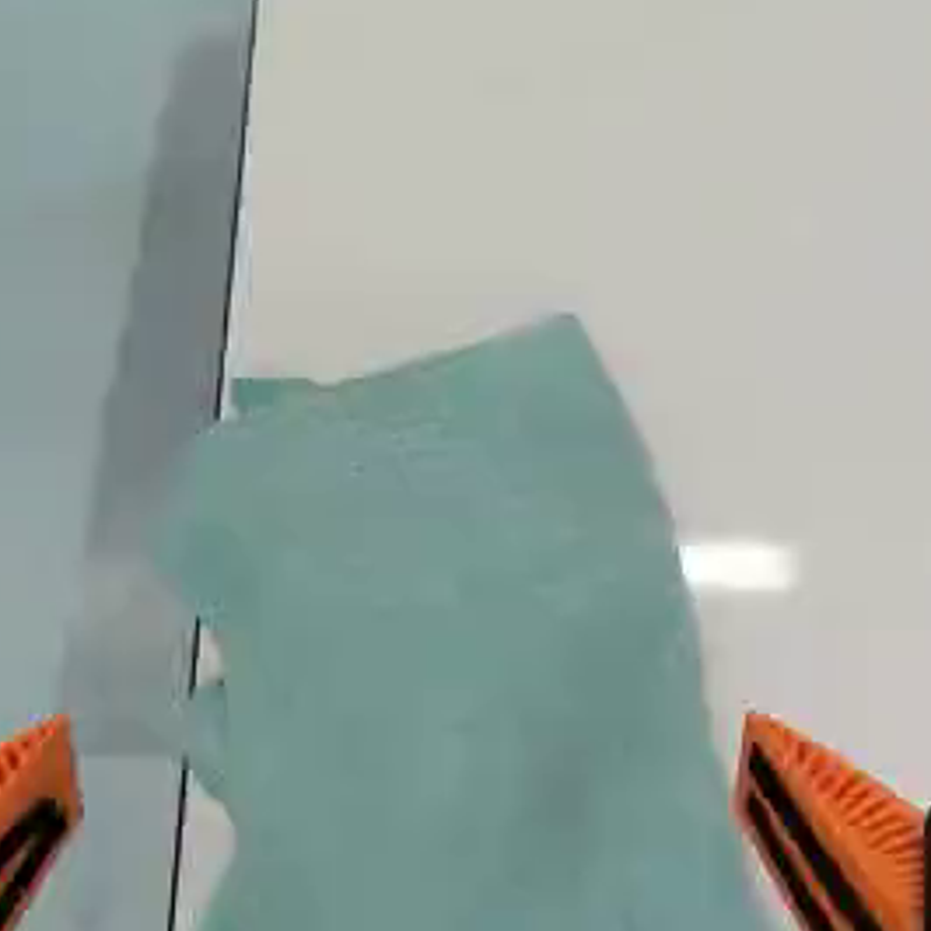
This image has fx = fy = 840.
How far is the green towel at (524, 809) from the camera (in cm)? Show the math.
Physical size ≈ 15.5 cm
Edge pixels: (218, 896), (716, 755)
Size in the image = √((716 - 218)² + (896 - 755)²) = 518 px
Depth = focal length × physical size / size in the image = 840 × 15.5 / 518 = 25.1 cm
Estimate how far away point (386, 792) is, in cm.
24.6
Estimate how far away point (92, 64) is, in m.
1.435
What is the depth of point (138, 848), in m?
1.083
